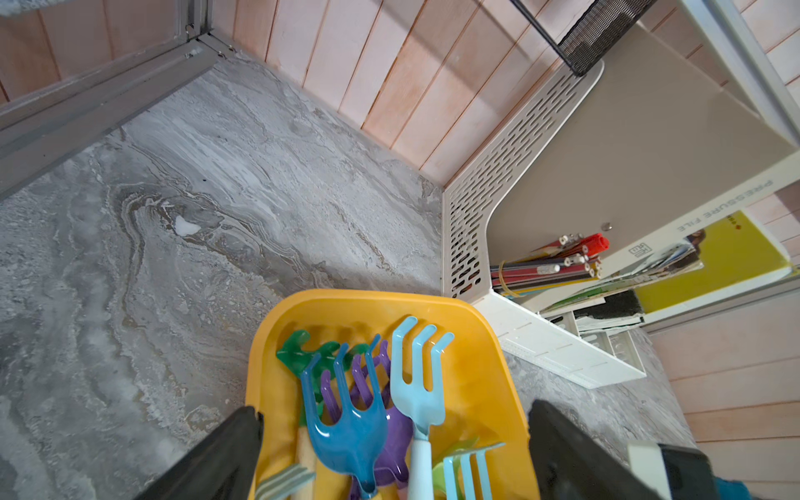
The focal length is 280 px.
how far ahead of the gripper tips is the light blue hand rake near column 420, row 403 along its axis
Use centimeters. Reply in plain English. Measured along the approach axis, the fingertips are short of the light blue hand rake near column 420, row 403 by 9.3 centimeters.
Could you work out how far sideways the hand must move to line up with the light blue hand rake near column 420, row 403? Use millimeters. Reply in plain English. The off-center distance of the light blue hand rake near column 420, row 403 from the gripper centerline is 23 millimeters right.
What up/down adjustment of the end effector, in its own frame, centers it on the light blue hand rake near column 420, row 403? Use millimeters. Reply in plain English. The up/down offset of the light blue hand rake near column 420, row 403 from the tool axis, in the tool frame, is 119 millimeters down.
